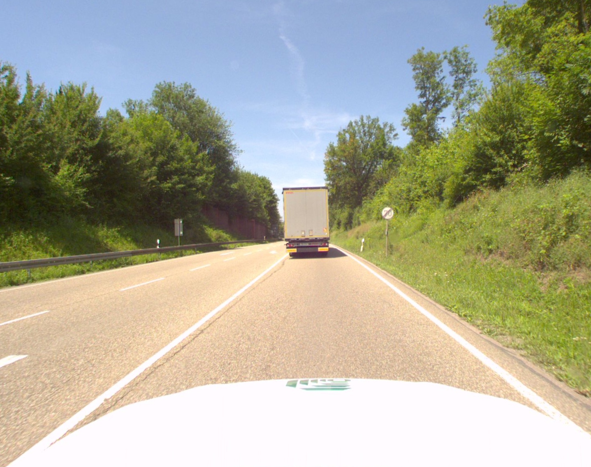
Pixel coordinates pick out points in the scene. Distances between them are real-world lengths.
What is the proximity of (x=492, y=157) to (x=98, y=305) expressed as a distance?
14.3 meters

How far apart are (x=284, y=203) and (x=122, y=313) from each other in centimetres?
1439

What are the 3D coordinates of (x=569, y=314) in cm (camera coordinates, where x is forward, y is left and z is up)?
(625, -443, -129)

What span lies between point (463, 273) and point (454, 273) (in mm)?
238

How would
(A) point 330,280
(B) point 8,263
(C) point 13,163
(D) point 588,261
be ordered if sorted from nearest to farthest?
(D) point 588,261, (A) point 330,280, (B) point 8,263, (C) point 13,163

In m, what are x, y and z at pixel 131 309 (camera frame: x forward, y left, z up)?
(8.68, 3.47, -1.59)

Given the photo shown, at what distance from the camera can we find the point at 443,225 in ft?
53.8

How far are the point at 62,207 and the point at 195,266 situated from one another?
10.7 meters

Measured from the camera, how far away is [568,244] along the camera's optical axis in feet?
26.0

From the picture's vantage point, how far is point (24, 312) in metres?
8.69

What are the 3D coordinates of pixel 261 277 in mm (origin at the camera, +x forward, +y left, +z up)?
(13832, 1127, -1485)

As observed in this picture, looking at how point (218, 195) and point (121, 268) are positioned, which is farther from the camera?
point (218, 195)

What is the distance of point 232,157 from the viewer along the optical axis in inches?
2574

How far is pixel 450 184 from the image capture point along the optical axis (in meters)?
18.0

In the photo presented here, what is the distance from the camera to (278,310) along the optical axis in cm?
779

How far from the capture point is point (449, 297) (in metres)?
8.33

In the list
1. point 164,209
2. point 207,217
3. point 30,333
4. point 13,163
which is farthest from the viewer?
point 207,217

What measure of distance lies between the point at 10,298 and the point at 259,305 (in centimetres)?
739

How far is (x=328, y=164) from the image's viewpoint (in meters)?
64.9

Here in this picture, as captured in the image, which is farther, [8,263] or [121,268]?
[121,268]

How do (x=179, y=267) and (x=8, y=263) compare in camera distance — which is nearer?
(x=8, y=263)

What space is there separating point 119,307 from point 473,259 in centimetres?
922

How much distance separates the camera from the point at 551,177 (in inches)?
433
